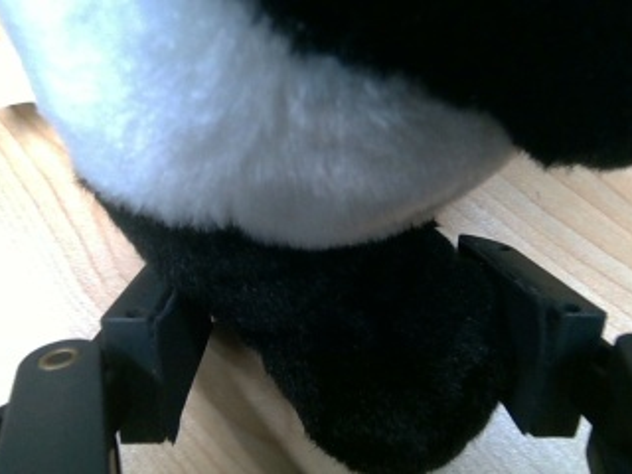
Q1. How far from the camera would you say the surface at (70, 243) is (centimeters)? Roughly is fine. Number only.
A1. 11

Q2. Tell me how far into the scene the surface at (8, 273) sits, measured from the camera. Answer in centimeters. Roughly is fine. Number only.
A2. 11

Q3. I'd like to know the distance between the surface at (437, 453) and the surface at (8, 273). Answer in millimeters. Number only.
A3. 108

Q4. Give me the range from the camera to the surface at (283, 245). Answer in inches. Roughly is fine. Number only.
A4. 2

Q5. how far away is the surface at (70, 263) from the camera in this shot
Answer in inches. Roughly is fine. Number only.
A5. 4

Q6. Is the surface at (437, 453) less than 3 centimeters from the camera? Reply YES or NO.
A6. NO

